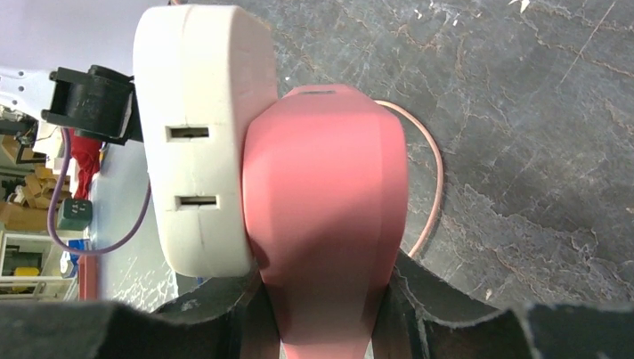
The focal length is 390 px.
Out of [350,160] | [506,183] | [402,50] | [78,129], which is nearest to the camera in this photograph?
[350,160]

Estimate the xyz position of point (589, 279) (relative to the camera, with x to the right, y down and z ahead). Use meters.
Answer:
(0.120, 0.044, 0.163)

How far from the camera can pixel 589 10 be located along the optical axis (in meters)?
0.183

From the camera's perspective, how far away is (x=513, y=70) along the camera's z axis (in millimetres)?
207

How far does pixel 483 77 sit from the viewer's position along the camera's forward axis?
0.220m

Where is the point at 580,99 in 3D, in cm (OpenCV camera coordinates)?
(12.6, -3.8, 17.9)

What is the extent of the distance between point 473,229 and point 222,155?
6.90 inches

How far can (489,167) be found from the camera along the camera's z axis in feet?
0.680

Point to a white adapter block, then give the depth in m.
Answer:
(196, 143), 0.069 m

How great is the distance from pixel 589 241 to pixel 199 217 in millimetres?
173

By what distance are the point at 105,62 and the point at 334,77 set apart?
0.644m

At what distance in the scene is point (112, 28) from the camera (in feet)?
2.406

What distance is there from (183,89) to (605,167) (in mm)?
182

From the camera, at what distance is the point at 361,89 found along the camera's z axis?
0.971 ft

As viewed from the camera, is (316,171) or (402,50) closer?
(316,171)

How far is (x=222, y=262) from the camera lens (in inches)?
3.02

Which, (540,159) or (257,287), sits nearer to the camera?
(257,287)

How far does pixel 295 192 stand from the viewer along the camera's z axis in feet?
0.232
